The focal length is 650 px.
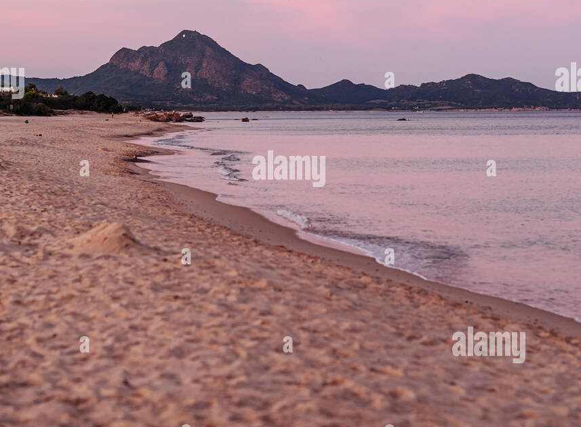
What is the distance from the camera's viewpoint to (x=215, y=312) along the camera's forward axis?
8486 mm

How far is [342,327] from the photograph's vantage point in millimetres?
8329

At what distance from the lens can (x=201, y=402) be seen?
19.5 ft

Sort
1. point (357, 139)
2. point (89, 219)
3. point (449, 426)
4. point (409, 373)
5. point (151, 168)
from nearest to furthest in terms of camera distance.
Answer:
point (449, 426) → point (409, 373) → point (89, 219) → point (151, 168) → point (357, 139)

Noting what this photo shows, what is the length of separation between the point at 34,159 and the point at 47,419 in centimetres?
2595

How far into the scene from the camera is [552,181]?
3367cm

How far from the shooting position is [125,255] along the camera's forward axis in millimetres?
11017

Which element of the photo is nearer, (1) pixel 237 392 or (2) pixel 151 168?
(1) pixel 237 392

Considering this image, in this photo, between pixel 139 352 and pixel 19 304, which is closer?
pixel 139 352

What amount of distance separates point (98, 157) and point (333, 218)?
19.8m

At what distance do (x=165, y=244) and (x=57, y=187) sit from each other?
29.3 ft

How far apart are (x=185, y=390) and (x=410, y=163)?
3978 centimetres

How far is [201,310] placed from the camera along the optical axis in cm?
852

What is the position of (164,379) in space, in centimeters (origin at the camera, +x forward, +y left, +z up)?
(642, 124, -163)

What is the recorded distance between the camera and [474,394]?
6715 mm

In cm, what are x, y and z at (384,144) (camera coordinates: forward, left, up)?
(7008, -1019, 752)

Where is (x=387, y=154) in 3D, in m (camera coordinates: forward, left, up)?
(54.25, -8.12, 4.97)

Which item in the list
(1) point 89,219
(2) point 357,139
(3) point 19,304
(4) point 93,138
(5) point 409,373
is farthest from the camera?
(2) point 357,139

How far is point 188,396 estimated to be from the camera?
19.9 ft

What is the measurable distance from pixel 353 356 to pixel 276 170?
30.5 m

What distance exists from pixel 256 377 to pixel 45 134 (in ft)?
162

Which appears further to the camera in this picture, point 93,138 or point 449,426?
point 93,138

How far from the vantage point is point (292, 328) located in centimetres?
811
